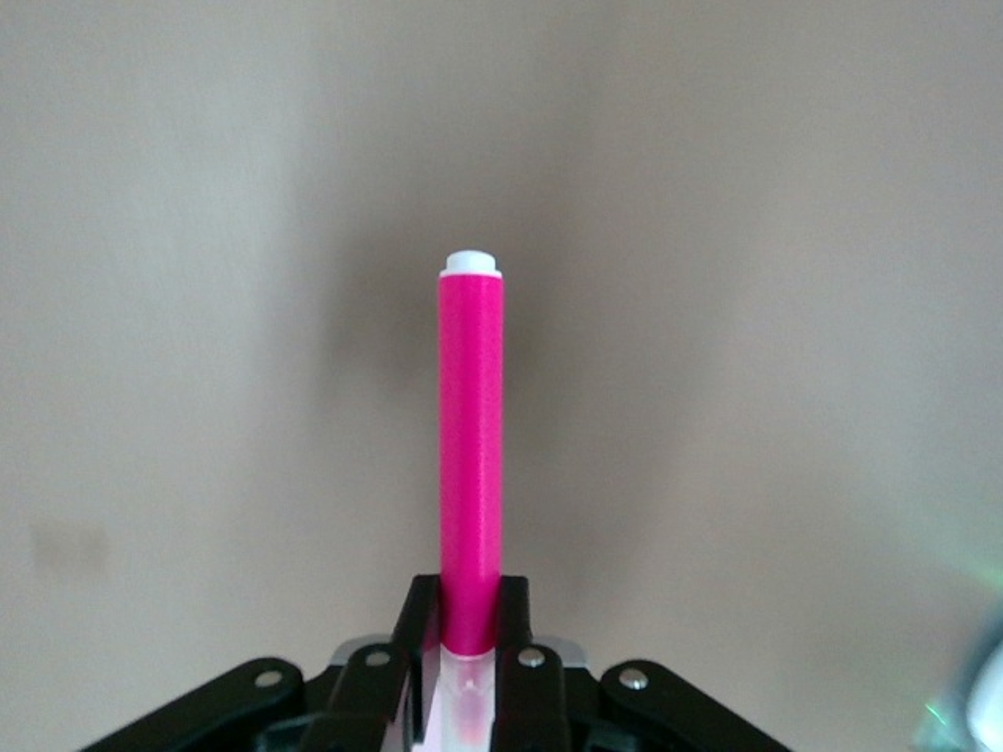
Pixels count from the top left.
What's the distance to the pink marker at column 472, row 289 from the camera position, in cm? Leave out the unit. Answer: 14.6
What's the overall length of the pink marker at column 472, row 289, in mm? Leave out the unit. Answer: 98
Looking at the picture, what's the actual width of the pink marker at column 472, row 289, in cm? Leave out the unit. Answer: 1.5
